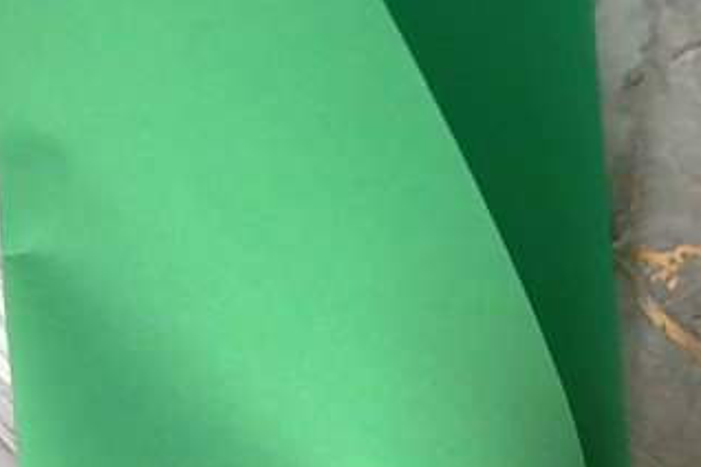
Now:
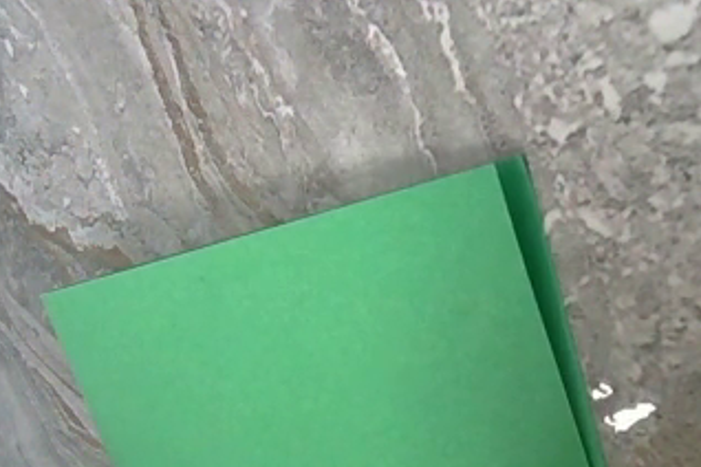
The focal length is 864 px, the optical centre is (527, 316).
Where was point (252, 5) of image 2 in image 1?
out of view
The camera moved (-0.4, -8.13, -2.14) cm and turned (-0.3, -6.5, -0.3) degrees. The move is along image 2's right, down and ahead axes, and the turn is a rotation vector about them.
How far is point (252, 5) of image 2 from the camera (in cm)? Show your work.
Same point in image 1: out of view, so can't triangulate
Estimated depth ≈ 9.5 cm
